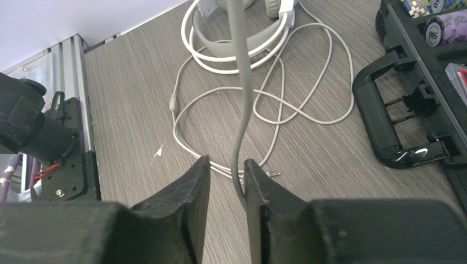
Q1. Where should a robot be, right or left of the black case @ (419, 61), to push it away from the side edge of the picture it's nearest?
(A) left
(B) right
A1. B

Q2. Would a sideways shift to the camera's right take the gripper toward or away from the white over-ear headset @ (260, 43)?
(A) away from
(B) toward
A2. B

